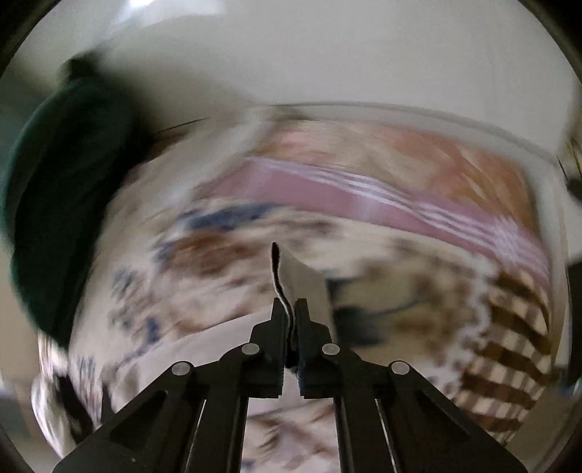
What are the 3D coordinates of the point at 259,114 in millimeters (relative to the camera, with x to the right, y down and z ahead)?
(-53, -218, 327)

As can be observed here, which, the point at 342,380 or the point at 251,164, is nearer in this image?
the point at 342,380

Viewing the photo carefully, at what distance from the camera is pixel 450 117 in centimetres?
19.5

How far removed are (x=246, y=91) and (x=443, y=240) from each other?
354 mm

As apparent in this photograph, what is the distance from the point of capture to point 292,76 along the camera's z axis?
252mm

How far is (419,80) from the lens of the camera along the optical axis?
0.18 metres

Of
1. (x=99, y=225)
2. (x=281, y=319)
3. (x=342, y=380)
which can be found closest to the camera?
(x=342, y=380)

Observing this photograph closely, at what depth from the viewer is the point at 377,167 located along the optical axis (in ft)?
0.76

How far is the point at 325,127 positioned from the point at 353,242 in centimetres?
18.6

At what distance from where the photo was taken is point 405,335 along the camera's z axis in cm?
15.5

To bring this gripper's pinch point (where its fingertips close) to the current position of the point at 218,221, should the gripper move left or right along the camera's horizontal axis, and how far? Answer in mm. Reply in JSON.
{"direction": "left", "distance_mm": 90}

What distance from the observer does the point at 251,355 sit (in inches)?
2.87

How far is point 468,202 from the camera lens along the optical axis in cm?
18.0

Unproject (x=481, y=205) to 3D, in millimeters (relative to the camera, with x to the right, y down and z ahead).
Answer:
(204, -43, 173)

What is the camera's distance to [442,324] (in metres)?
0.15

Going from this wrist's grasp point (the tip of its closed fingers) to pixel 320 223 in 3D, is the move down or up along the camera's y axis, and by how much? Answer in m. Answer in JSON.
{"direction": "up", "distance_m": 0.058}

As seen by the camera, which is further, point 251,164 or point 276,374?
point 251,164

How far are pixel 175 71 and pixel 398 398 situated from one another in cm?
52.6

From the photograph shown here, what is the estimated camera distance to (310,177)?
25.3cm

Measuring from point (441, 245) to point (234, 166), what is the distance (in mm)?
279

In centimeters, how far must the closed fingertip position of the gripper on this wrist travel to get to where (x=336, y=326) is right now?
6.4

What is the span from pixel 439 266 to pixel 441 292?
2.4 centimetres

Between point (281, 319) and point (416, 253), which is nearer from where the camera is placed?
point (281, 319)

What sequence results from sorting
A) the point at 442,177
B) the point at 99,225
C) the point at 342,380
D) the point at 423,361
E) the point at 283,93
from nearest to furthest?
1. the point at 342,380
2. the point at 423,361
3. the point at 442,177
4. the point at 283,93
5. the point at 99,225

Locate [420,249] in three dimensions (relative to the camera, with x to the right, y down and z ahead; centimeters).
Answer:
(11.6, 0.4, 17.8)

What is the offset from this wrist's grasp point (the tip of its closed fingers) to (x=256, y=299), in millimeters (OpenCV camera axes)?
(-34, 15, 77)

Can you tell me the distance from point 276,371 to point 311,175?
22.5cm
